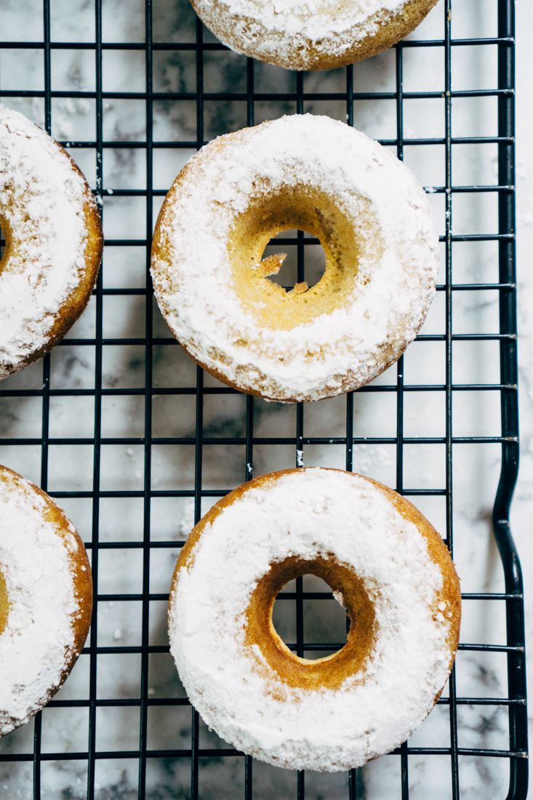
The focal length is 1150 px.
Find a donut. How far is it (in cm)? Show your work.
Pixel: (358, 576)
Edge pixels: (315, 468), (315, 768)
Size in pixels = 768 - 468 = 300 px
Actual size ≈ 8.0 cm
Distance from the camera = focal length · actual size / size in pixels = 1150 · 8.0 / 300 = 30.7 cm
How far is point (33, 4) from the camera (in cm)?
34.3
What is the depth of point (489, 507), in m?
0.350
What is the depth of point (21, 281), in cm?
31.0
